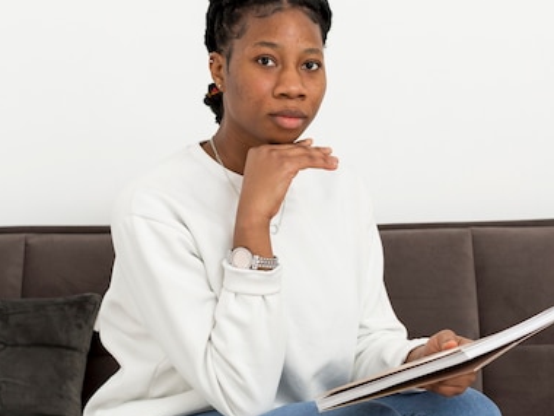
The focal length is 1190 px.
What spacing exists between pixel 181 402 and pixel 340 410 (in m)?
0.32

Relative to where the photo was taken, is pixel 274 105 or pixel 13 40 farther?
pixel 13 40

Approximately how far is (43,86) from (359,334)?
4.20ft

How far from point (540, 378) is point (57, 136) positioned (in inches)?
52.0

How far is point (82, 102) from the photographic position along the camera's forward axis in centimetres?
299

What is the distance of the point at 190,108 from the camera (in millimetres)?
2996

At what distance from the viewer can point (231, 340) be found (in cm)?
173

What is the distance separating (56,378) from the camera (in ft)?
7.98

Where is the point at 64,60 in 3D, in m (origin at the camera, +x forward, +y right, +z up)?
(2.99, -0.53, 0.37)

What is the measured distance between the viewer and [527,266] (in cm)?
264

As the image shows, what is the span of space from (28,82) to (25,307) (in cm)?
73

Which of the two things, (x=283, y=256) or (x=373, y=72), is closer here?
(x=283, y=256)

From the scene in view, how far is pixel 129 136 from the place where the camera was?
3.00m

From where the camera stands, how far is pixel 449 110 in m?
3.02

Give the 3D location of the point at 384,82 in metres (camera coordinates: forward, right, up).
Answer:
(3.01, 0.27, 0.32)

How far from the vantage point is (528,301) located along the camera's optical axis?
2.63m

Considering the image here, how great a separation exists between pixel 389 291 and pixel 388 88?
0.64 meters

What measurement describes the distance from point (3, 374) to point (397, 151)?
1148mm

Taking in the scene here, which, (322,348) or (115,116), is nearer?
(322,348)

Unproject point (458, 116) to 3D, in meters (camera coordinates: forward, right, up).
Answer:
(3.02, 0.46, 0.23)

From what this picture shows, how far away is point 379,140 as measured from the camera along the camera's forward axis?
9.88 ft
